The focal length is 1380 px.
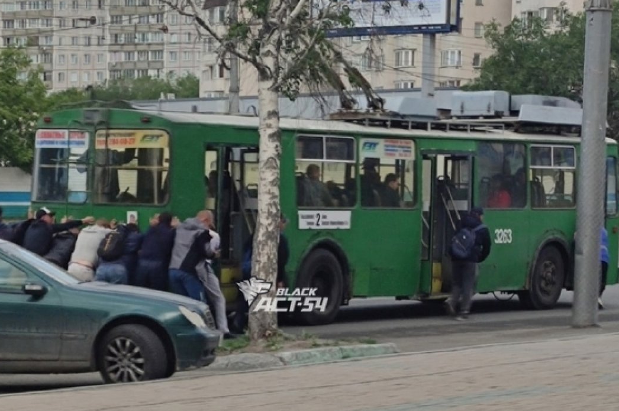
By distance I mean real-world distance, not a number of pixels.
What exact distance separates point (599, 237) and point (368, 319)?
12.9 feet

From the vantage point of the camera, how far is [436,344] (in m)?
17.6

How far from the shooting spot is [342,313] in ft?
72.6

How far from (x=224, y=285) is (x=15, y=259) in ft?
20.6

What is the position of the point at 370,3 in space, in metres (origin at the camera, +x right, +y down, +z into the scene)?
(0.73, -2.40, 16.39)

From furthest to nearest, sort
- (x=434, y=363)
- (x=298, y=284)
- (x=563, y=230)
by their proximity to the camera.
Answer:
(x=563, y=230), (x=298, y=284), (x=434, y=363)

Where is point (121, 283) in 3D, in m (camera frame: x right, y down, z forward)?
(-2.31, 0.96, 16.92)

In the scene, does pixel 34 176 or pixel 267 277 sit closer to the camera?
pixel 267 277

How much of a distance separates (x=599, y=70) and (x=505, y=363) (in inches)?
266

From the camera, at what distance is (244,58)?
15762 mm

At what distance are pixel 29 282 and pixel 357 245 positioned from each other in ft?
28.1

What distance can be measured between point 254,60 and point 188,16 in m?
0.91

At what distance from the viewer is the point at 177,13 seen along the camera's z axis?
628 inches

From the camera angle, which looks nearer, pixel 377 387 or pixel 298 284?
pixel 377 387

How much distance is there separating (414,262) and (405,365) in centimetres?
793

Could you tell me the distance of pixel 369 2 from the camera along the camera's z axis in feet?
53.7

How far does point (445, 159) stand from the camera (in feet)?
72.0

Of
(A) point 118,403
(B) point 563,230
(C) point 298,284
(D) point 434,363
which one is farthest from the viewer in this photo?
(B) point 563,230

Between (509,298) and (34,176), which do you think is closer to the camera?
(34,176)

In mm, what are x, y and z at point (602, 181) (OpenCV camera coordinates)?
(4139, -343, 19602)

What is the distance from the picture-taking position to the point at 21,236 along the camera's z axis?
18.2 metres

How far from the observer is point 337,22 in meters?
16.0

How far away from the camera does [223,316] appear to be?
17591mm
